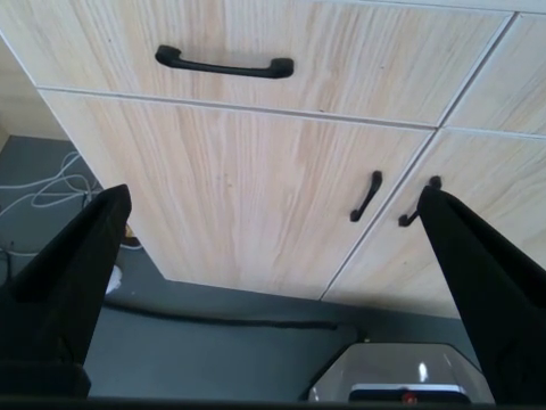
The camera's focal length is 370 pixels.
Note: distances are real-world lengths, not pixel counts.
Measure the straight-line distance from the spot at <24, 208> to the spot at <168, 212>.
About 747 mm.
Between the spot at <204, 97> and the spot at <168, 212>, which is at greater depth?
It would be the spot at <168, 212>.
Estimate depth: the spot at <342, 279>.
Somewhere near 855 mm.
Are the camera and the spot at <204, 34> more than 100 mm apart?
yes
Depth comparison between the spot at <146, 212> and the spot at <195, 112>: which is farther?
My answer is the spot at <146, 212>.
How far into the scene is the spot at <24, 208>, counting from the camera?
Looks like 1114 mm.
